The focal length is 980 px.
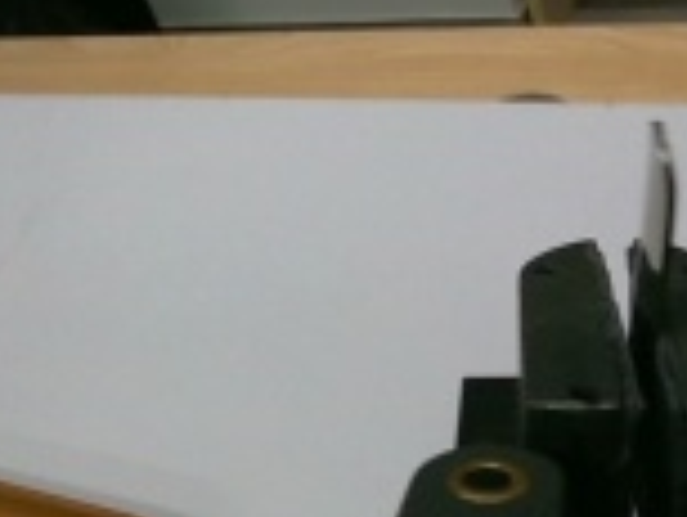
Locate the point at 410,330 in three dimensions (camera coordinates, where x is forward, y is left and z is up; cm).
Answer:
(32.4, -2.3, -2.4)

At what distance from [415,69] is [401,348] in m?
0.214

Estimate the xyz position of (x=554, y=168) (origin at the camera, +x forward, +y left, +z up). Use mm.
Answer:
(361, -80, 34)

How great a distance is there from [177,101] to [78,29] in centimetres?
120.6

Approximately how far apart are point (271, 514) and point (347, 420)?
0.119ft

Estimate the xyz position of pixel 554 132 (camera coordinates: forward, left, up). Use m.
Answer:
(0.378, -0.084, 0.050)

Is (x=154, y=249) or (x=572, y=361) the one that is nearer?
(x=572, y=361)

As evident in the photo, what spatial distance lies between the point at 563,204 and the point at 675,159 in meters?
0.044

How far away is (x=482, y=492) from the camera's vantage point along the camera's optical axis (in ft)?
0.232

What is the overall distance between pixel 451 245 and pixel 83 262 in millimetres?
162

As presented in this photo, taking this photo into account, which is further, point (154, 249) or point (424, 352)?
point (154, 249)

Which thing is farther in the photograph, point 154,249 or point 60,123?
point 60,123

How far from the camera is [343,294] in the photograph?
1.153 feet

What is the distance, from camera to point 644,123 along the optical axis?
14.25 inches

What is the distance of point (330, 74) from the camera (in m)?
0.519

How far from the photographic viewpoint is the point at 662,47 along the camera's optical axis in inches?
17.09

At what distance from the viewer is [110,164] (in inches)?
19.06

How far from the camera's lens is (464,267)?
33.7cm

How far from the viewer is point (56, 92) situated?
2.006 ft

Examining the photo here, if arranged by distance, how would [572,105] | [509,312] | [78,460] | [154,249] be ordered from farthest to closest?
[154,249]
[572,105]
[78,460]
[509,312]

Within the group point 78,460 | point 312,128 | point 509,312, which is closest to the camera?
point 509,312

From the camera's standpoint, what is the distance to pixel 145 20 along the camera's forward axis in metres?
1.709
